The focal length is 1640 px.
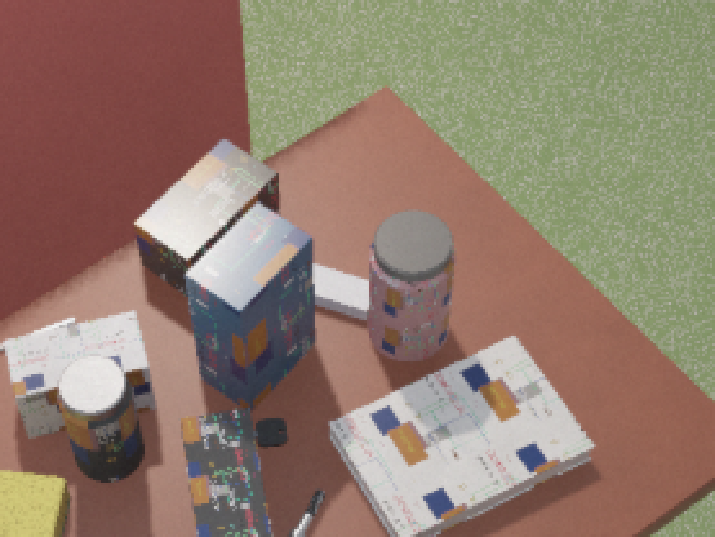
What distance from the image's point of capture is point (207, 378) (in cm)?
148.4

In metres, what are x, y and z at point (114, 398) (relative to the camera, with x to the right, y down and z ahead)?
(-0.200, 0.107, 1.340)

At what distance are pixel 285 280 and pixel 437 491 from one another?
225 mm

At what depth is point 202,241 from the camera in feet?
4.924

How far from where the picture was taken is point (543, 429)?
56.75 inches

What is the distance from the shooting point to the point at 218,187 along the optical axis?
153.6 cm

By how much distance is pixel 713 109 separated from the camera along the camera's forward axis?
2553 mm

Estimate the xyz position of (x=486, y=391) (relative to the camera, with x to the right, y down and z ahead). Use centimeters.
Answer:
(11.4, 10.9, 146.3)

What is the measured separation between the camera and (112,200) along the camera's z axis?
202.1 centimetres

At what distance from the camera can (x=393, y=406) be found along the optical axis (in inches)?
57.23

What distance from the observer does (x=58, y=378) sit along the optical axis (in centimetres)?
140.9
